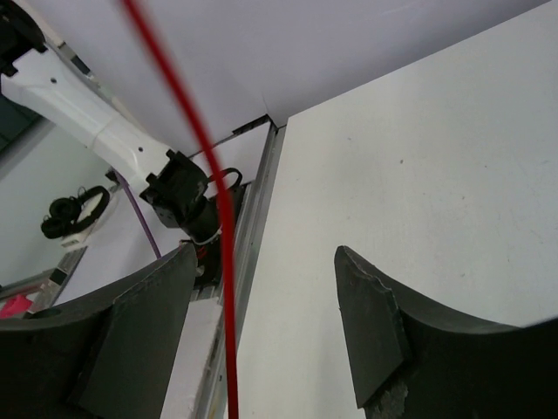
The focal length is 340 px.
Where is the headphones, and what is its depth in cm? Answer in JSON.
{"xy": [64, 209], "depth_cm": 90.9}
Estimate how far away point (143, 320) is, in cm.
10.5
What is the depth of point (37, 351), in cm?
6.2
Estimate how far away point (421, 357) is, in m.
0.066
